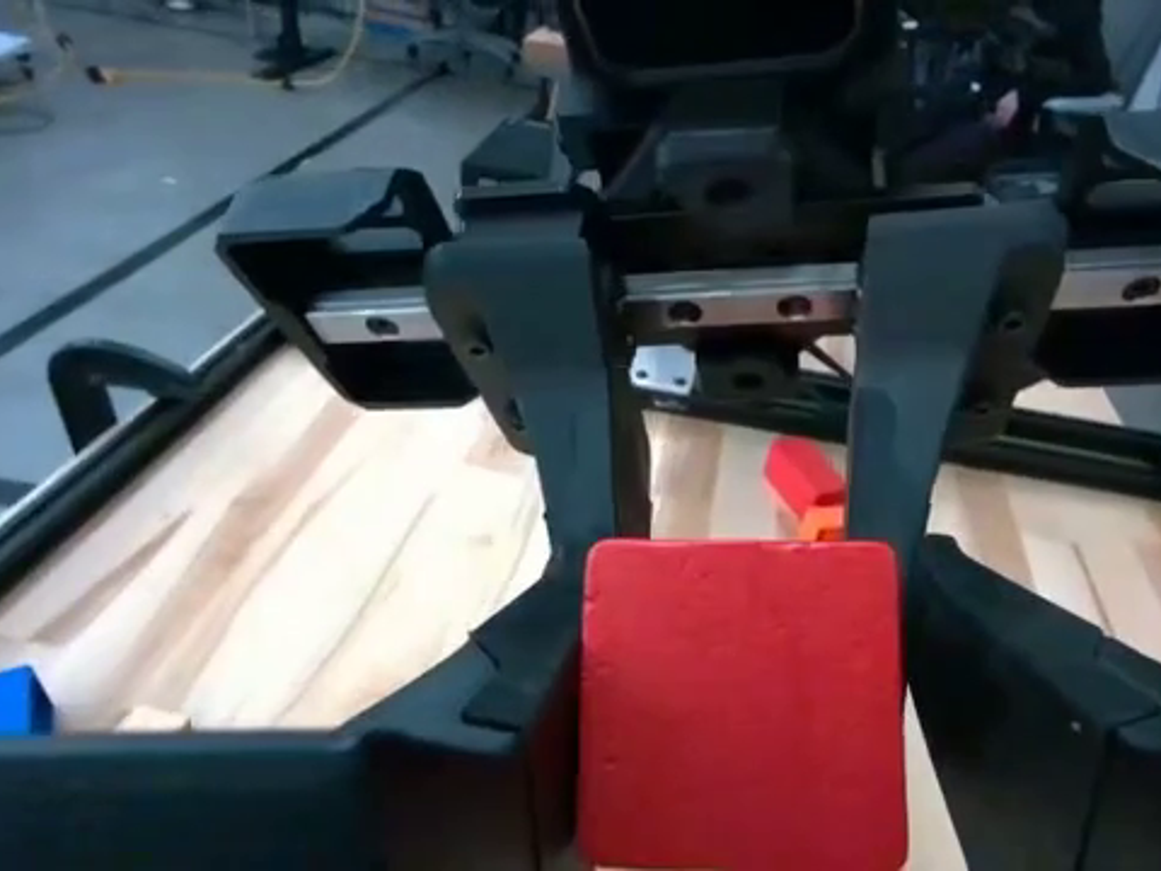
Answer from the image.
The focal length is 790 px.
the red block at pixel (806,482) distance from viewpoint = 21 in.
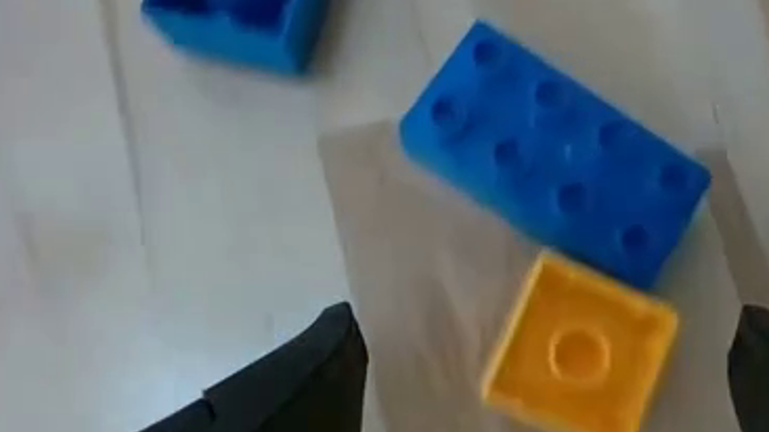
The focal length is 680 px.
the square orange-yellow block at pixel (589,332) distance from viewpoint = 6 in.
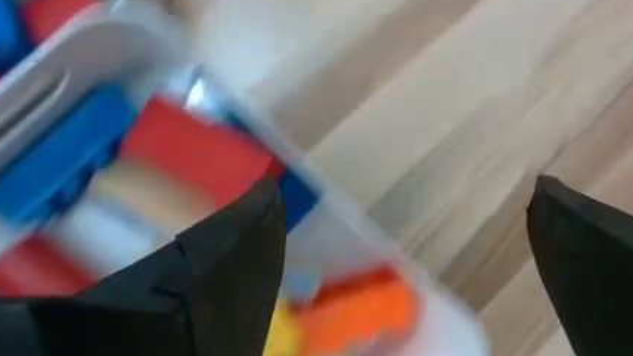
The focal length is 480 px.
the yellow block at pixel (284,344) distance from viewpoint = 8 in.
